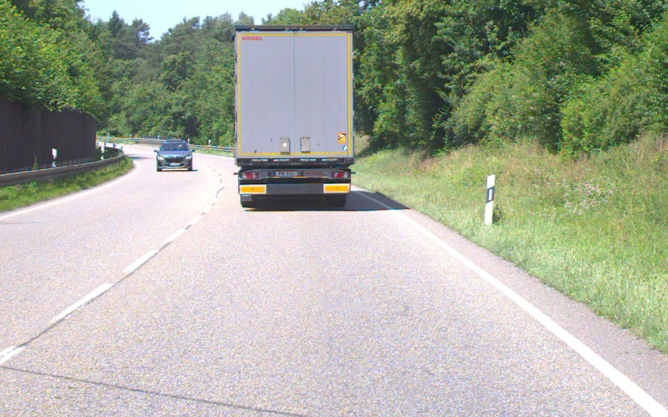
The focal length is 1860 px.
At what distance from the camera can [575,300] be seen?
17910 mm

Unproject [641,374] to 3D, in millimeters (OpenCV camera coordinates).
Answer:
(2017, 1083, 12184)

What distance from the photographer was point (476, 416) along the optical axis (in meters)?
10.4

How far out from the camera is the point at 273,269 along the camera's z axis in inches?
868

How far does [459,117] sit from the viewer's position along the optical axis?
79.4 m

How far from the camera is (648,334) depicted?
47.5ft

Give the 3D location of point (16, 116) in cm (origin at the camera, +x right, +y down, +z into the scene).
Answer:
(-996, -285, 5841)

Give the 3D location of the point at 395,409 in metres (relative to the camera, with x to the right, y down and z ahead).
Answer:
(0.35, 1.13, 10.57)

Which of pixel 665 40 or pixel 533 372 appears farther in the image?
pixel 665 40

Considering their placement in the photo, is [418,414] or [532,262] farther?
[532,262]

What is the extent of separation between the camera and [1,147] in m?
55.4

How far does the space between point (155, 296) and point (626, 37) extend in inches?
1254

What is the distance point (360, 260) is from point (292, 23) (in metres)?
15.7

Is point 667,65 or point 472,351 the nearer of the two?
point 472,351

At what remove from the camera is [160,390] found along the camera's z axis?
37.6 ft

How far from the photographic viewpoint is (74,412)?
34.4 feet

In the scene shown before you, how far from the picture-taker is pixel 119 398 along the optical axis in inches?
434

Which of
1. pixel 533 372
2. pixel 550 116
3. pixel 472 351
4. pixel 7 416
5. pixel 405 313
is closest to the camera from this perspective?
pixel 7 416

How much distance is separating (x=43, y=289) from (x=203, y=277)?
2.29m

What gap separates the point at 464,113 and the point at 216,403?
228ft

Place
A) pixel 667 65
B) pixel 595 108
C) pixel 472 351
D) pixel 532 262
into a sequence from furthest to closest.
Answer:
pixel 595 108
pixel 667 65
pixel 532 262
pixel 472 351

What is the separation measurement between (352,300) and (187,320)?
2448 millimetres

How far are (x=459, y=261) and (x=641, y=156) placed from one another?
1816 cm
